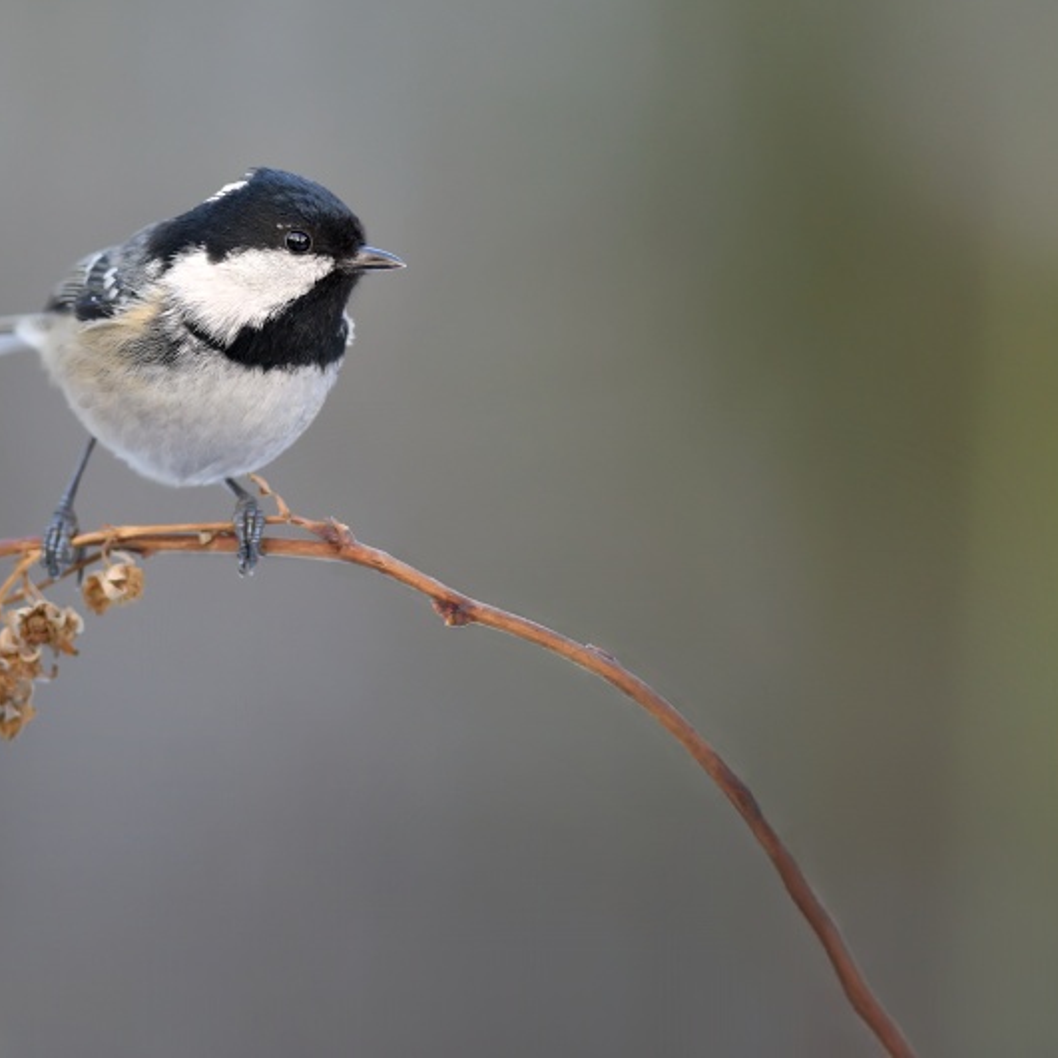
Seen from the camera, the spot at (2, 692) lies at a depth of 29.4cm.
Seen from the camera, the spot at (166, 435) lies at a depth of 38.4cm.
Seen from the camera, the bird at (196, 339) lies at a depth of 39.8cm.
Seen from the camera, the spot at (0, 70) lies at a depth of 59.4cm.
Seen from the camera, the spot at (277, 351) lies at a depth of 38.6cm.
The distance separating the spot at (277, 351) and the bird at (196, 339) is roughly 2.1cm.
